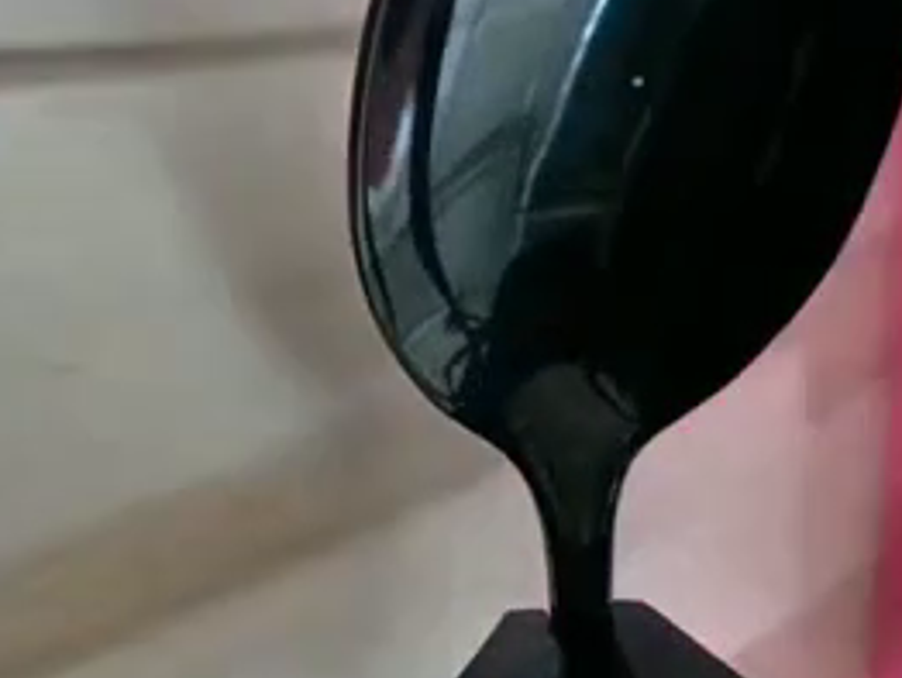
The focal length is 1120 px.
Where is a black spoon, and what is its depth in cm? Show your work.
Position in the image: (638, 139)
Opposite edges: (352, 140), (822, 274)
Size in the image = √((822 − 352)² + (274 − 140)²) = 489 px
Physical size ≈ 4.3 cm
Depth = focal length × physical size / size in the image = 1120 × 4.3 / 489 = 9.8 cm
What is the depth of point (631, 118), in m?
0.09
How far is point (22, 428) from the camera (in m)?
0.08
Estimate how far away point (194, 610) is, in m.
0.09
